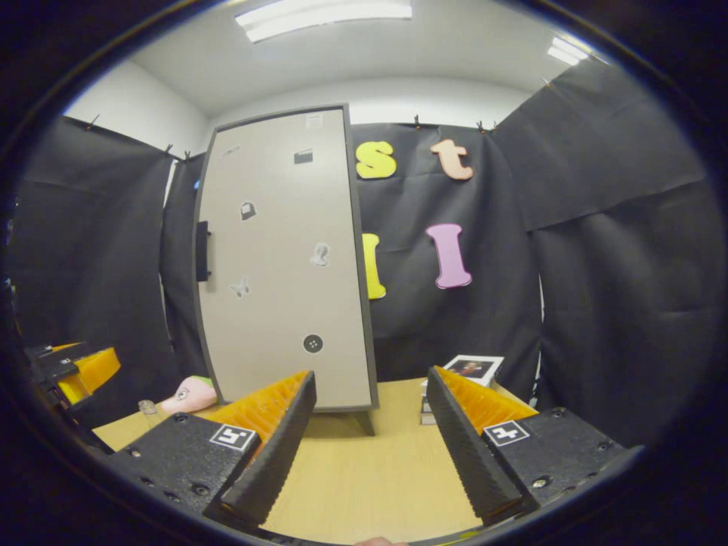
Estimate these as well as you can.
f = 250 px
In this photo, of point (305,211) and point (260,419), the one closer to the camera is point (260,419).
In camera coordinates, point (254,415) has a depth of 8.5 cm.
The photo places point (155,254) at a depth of 79.0 cm.
